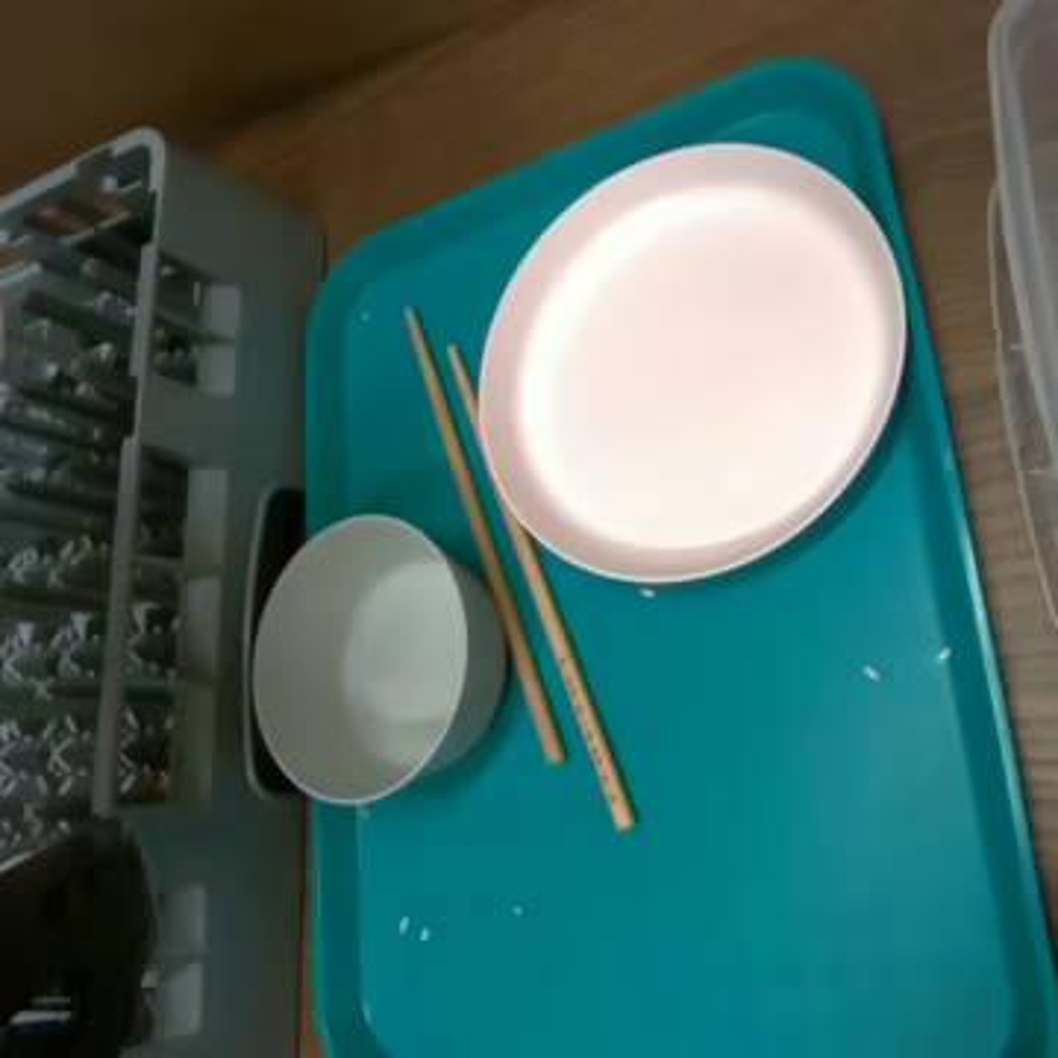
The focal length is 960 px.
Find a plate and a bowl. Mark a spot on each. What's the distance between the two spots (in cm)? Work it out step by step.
Plate: pixel (692, 362), depth ≈ 40.3 cm
Bowl: pixel (380, 650), depth ≈ 45.3 cm
Offset across the image ≈ 19.2 cm
Depth offset = 45.3 - 40.3 = 5.0 cm
Total distance = √(offset across the image² + depth offset²) = √(19.2² + 5.0²) = 19.8 cm
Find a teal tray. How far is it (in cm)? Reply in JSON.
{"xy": [803, 921], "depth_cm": 33.9}
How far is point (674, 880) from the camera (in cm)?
36.5
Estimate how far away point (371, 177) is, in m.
0.531
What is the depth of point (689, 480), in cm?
39.2
